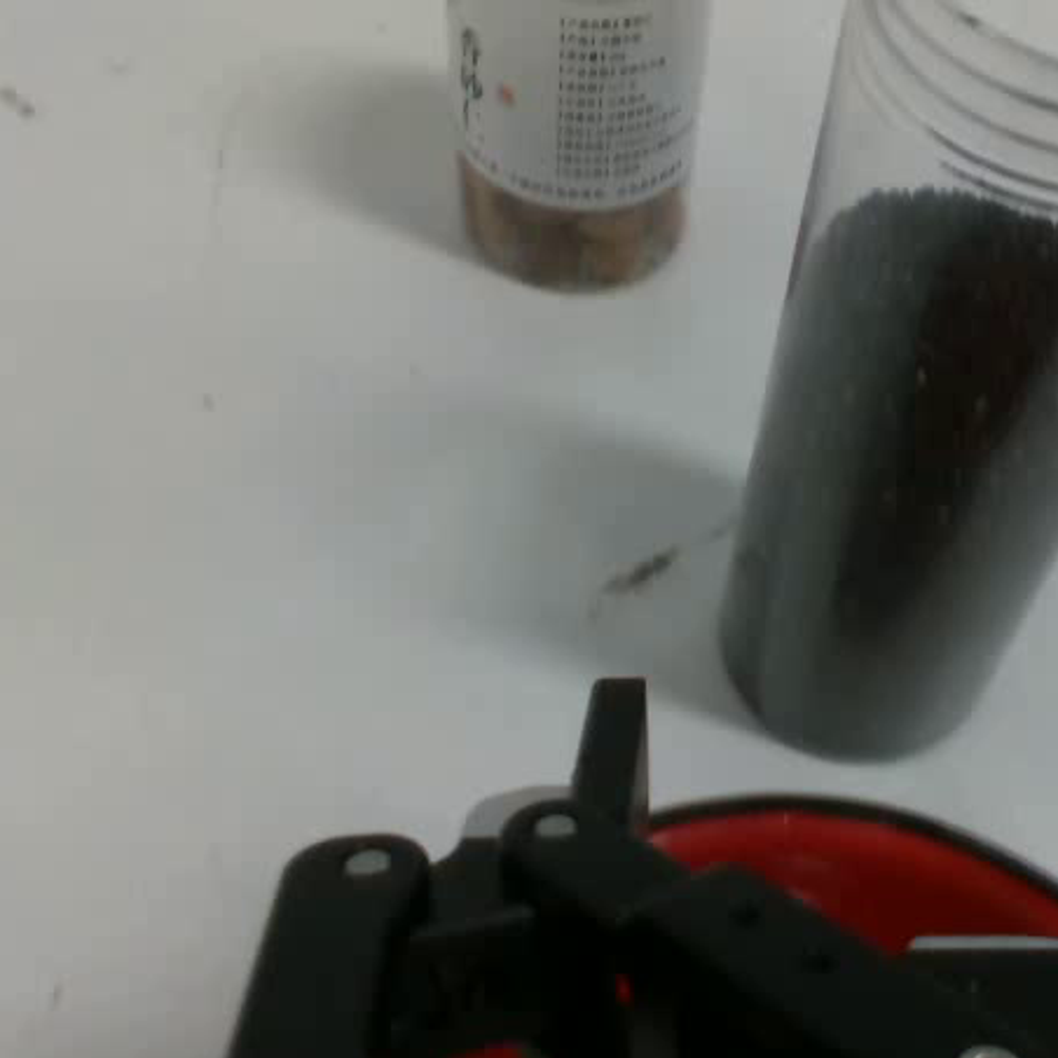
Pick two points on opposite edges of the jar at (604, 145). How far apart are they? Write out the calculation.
True span ≈ 5.8 cm
Edge pixels: (462, 145), (694, 145)
Apparent span = 694 − 462 = 232 px
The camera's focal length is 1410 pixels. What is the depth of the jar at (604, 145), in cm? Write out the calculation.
Distance from the camera = focal length × true span ÷ apparent span = 1410 × 5.8 ÷ 232 = 35.2 cm
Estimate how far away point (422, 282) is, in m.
0.379
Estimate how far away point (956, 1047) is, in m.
0.096
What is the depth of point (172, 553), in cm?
32.5
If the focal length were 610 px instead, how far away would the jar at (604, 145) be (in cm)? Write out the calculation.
Distance from the camera = focal length × true span ÷ apparent span = 610 × 5.8 ÷ 232 = 15.2 cm
